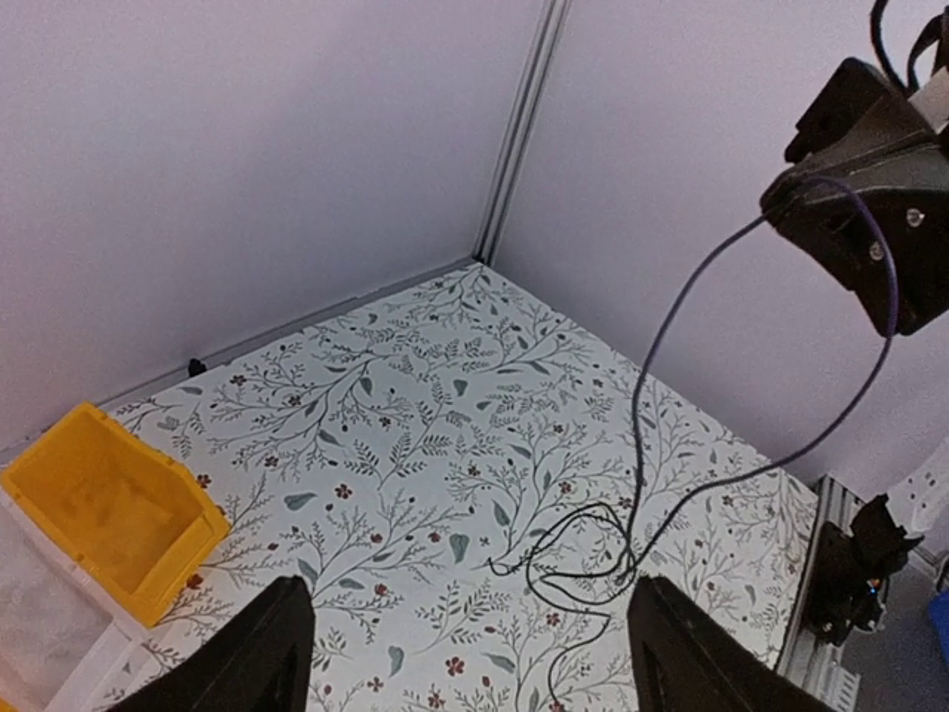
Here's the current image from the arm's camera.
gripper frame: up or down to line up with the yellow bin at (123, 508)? Down.
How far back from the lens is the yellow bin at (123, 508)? ~38.3 centimetres.
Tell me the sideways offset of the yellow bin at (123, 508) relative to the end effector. 32.6 centimetres to the left.
